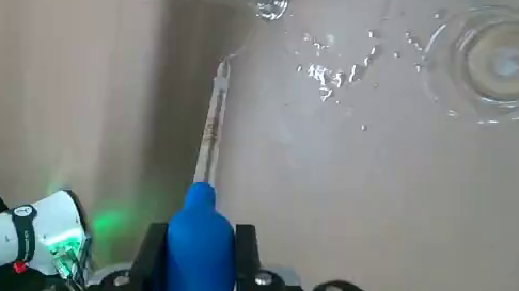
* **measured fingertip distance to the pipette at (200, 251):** 0.024 m
